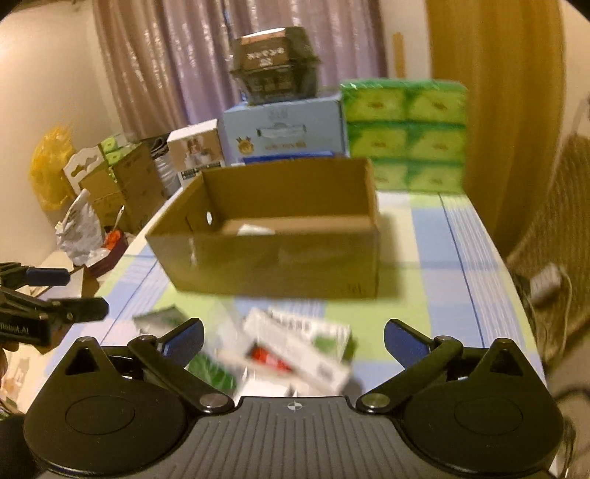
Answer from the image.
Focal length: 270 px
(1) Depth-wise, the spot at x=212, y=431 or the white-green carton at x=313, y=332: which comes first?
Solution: spot at x=212, y=431
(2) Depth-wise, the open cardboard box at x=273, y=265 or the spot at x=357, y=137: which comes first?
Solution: open cardboard box at x=273, y=265
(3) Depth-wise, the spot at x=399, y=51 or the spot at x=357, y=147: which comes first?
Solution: spot at x=357, y=147
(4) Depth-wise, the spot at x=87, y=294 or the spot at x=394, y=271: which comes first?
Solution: spot at x=394, y=271
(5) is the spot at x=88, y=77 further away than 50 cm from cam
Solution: Yes
